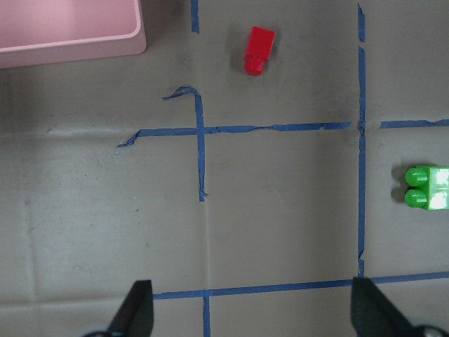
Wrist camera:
Along the gripper's pointing direction, the green block located at (428, 193) lies ahead of the fingertips by thirty-one centimetres.
Compared with the jaws, the green block located at (428, 193) is off to the right.
